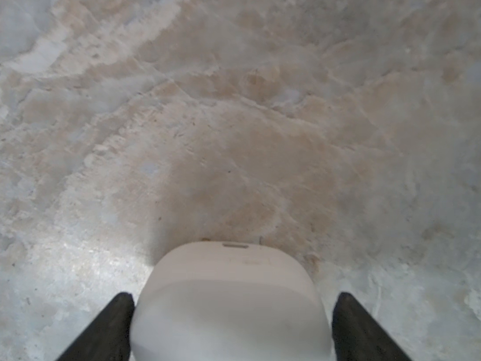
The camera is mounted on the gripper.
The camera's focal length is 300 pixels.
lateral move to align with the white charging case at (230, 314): 0.2 centimeters to the right.
